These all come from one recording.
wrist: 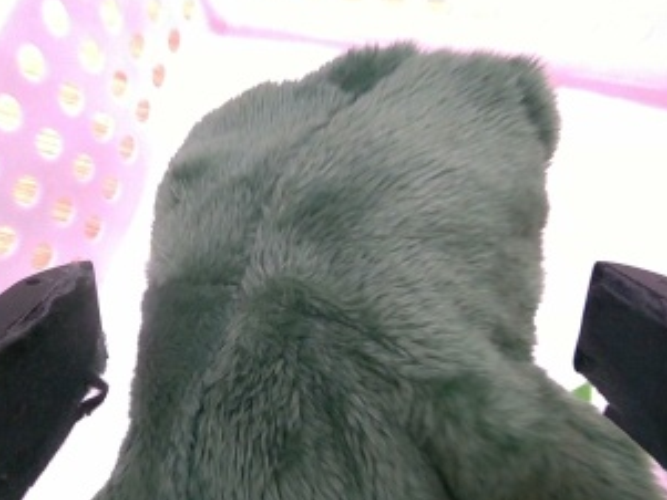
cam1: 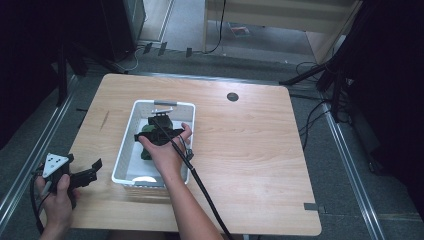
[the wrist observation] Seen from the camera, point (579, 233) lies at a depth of one hundred fifty-nine millimetres.
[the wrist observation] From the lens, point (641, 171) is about one hundred sixty-two millimetres away.
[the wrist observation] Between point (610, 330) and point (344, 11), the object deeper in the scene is point (344, 11).
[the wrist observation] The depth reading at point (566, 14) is one hundred fifty-four millimetres.
